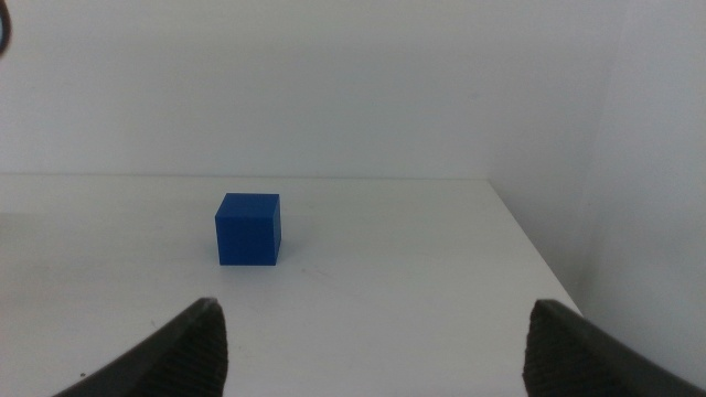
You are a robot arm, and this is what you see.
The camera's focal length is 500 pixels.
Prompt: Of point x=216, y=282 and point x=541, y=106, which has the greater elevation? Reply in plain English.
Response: Point x=541, y=106 is higher.

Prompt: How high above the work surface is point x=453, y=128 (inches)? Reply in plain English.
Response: Its height is 2.8 inches.

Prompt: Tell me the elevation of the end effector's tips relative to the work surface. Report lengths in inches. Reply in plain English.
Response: The tips are 6.9 inches up.

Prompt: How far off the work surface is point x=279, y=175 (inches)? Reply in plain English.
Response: It's 0.0 inches up.

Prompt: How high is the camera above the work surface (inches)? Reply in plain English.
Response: It's 10.0 inches up.

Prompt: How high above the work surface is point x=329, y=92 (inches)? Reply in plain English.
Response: It's 4.5 inches up.

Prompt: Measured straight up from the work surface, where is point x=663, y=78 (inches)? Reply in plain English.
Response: Its height is 6.3 inches.

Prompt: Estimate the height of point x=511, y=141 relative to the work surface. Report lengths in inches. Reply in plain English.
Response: Its height is 2.1 inches.

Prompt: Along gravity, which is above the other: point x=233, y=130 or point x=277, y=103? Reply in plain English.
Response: It's point x=277, y=103.

